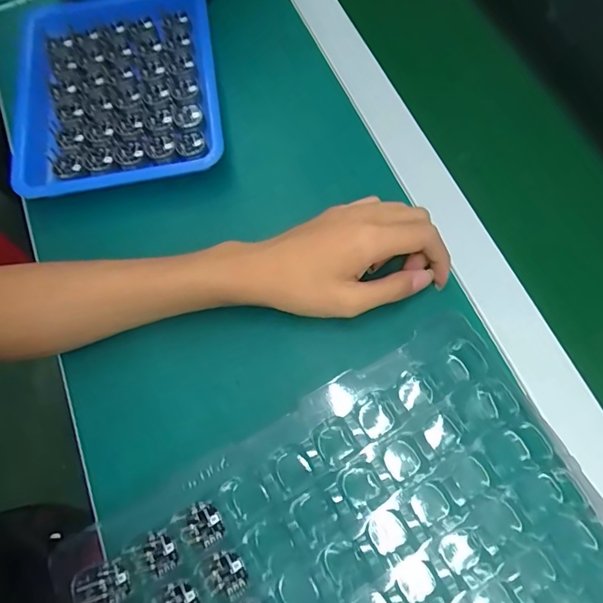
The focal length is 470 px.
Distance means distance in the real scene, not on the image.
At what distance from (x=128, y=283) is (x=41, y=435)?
38.24 inches

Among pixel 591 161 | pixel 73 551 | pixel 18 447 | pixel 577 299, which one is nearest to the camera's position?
pixel 73 551

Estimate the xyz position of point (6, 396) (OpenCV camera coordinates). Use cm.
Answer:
(-65.5, 21.0, 106.4)

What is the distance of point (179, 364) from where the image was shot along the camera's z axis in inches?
14.03

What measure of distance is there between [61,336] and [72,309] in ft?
0.08

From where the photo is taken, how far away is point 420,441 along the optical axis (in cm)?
29.5

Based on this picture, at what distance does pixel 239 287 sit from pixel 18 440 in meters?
1.03

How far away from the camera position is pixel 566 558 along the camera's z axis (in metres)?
0.29

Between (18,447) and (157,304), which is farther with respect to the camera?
(18,447)

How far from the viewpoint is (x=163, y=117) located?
41.1cm

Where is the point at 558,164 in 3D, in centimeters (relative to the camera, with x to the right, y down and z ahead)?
(20.8, -11.1, 37.8)

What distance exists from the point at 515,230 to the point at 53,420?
1081 mm

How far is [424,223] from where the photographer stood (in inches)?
12.77

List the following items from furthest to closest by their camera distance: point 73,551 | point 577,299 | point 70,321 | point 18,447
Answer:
point 18,447
point 577,299
point 70,321
point 73,551

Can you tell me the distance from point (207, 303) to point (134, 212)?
14.4 centimetres

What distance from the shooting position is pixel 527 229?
40.0 cm

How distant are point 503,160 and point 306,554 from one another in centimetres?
33.2

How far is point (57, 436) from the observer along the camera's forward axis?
1112 mm

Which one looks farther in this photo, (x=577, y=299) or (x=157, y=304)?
(x=577, y=299)

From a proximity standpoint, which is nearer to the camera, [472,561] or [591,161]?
[472,561]

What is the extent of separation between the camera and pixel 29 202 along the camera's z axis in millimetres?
384

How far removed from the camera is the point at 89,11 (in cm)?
44.1

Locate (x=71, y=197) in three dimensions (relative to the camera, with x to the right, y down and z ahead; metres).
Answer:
(-0.190, -0.086, 0.396)
